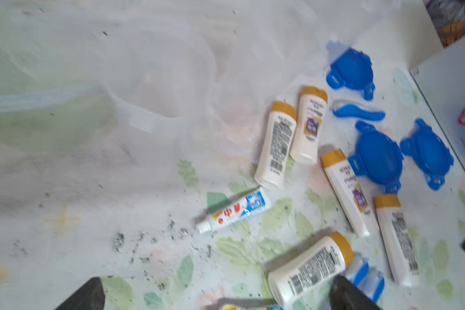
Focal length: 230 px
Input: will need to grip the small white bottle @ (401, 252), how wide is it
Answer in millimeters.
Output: I'd say 35 millimeters.
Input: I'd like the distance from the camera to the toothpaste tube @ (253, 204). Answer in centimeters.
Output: I'd estimate 29.2 centimeters.
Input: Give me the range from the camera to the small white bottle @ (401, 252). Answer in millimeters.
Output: Estimated at 321 millimeters.
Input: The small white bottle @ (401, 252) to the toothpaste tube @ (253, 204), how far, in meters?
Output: Looks like 0.225 meters.
